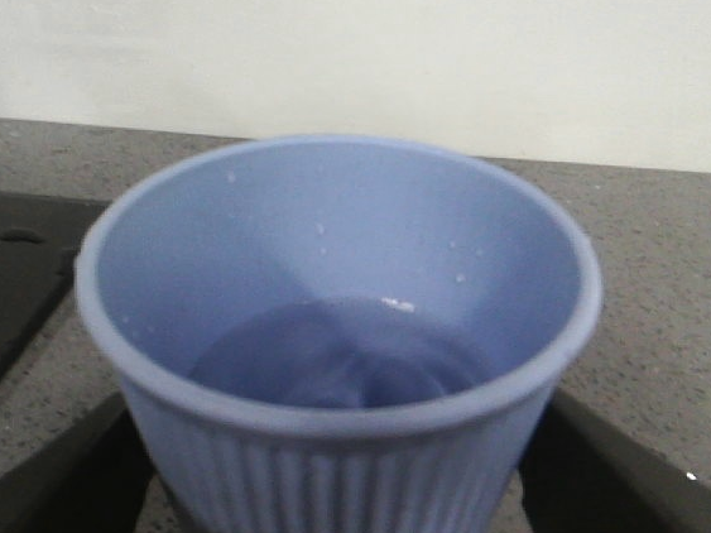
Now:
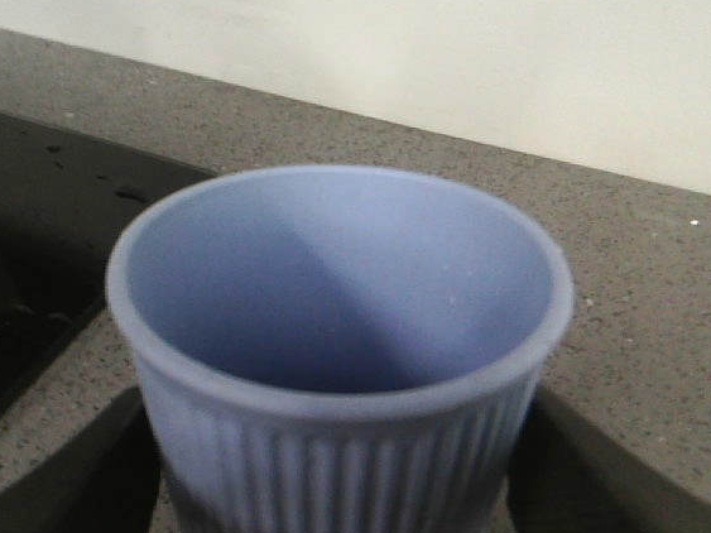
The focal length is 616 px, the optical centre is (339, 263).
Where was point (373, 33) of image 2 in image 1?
[260, 52]
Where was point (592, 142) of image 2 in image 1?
[487, 133]
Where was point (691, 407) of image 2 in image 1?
[666, 334]
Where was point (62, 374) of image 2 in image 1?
out of view
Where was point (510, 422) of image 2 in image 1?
on the gripper
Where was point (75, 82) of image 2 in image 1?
out of view
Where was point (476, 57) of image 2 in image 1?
[368, 64]
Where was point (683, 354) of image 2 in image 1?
[638, 292]
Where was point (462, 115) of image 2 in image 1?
[361, 125]
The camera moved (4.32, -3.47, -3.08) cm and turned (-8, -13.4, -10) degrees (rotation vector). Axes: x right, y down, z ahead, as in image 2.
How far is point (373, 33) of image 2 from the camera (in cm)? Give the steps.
Same point in image 1: (260, 52)
Lens distortion: small
Corrected for the turn = (260, 52) rotated by (8, 13.4, 10) degrees = (452, -49)
Disparity in y = -49 - 33 = -82 px
Pixels from centre = -49 - 263 = -312 px
Depth = (focal length · move down - pixels from centre · move ahead) / disparity = (616 · (-3.47) - (-312) · (-3.08)) / (-82) = (-2137.52 - 960.96) / (-82) = -3098.48 / (-82) = 37.8 cm
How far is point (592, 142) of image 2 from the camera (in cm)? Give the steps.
Same point in image 1: (487, 133)
Lens distortion: small
Corrected for the turn = (487, 133) rotated by (8, 13.4, 10) degrees = (693, 68)
Disparity in x = 693 - 592 = 101 px
Pixels from centre = 693 - 339 = 354 px
Depth = (focal length · move right - pixels from centre · move ahead) / disparity = (616 · 4.32 - 354 · (-3.08)) / 101 = (2661.12 - (-1090.32)) / 101 = 3751.44 / 101 = 37.1 cm
